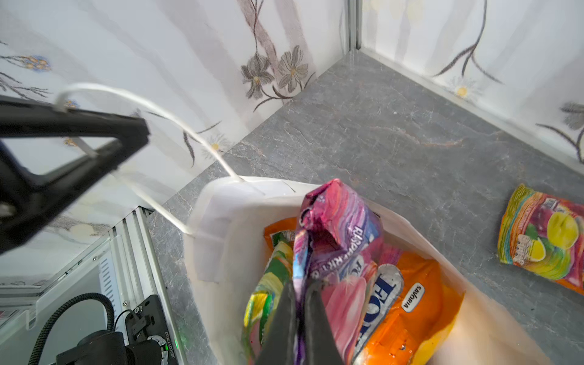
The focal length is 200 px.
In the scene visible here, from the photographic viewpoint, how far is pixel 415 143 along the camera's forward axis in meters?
0.416

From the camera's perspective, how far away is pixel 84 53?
1.015 ft

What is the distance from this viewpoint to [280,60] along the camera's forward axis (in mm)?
495

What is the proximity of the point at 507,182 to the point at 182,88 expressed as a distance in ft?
2.019

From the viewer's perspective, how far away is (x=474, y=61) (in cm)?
38.4

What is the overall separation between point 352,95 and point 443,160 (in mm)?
240

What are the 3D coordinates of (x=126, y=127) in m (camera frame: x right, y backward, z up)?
(-0.106, -0.127, 0.028)

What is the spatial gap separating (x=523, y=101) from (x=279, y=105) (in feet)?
1.640

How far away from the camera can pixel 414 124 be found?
1.421 ft

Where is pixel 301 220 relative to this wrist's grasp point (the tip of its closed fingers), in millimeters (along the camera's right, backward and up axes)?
(2, -5, 31)

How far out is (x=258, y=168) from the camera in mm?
485

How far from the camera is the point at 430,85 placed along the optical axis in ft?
1.521

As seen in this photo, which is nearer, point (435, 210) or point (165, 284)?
point (435, 210)

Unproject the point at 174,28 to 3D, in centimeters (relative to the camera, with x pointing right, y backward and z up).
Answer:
(-20.7, -34.7, 23.5)

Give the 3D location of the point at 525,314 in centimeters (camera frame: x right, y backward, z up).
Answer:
(31.3, -28.1, -17.6)

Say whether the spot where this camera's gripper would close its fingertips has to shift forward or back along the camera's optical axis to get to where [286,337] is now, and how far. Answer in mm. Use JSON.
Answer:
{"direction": "back", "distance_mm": 30}

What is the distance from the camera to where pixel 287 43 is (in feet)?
1.574

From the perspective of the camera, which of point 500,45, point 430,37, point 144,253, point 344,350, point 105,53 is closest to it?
point 344,350

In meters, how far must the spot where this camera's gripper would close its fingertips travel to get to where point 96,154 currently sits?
0.137

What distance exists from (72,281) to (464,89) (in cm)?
97.2

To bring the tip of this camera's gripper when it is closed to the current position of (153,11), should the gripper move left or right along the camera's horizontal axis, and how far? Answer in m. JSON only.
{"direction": "left", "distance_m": 0.225}

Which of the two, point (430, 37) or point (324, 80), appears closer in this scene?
point (430, 37)

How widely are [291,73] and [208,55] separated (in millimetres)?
209

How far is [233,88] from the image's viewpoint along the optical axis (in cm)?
47.2

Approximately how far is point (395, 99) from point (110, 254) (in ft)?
2.470

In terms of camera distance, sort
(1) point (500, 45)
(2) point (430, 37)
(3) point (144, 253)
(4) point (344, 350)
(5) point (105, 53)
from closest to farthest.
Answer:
(4) point (344, 350) → (5) point (105, 53) → (1) point (500, 45) → (2) point (430, 37) → (3) point (144, 253)

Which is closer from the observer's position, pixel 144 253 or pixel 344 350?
pixel 344 350
